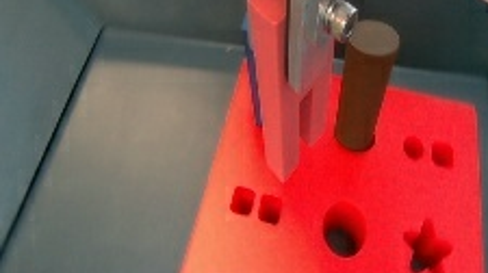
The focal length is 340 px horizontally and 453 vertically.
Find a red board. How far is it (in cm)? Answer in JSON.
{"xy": [352, 269], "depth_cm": 26.5}
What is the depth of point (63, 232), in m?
0.343
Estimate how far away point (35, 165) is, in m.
0.368
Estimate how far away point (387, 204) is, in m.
0.284
